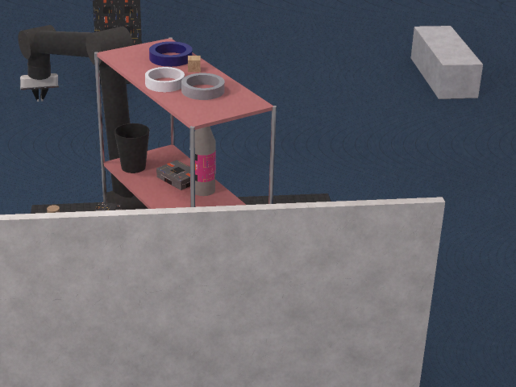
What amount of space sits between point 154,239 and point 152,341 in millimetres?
252

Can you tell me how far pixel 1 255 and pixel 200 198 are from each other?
2.157ft

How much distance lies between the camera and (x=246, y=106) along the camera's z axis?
85.22 inches

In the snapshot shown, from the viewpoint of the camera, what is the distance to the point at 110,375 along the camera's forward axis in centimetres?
205.3

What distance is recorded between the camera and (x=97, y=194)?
169.79 inches

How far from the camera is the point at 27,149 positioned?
467.0 cm

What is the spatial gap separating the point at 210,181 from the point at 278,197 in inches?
26.76

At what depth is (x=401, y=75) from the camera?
558.3 centimetres

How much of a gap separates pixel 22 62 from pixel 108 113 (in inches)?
123.75

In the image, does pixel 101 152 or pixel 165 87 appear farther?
pixel 101 152

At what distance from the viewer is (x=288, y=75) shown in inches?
218.15

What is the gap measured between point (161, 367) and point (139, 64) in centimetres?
74.7

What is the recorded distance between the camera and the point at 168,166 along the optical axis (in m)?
2.50

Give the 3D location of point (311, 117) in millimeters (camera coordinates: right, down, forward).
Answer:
(279, -397, 5065)

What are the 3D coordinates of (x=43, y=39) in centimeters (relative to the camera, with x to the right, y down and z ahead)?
(-64.1, -45.8, 290.2)

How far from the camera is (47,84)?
10.141ft

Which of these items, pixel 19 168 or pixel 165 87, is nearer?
pixel 165 87

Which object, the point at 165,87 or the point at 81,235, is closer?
the point at 81,235

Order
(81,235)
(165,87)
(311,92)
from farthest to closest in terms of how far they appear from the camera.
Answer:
(311,92) → (165,87) → (81,235)

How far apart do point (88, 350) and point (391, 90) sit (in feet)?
12.01

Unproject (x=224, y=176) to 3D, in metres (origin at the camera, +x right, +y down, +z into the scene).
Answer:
(-0.154, -0.076, 4.484)

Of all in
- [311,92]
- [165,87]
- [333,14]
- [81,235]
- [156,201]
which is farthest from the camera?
[333,14]

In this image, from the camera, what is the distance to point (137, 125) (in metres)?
2.54
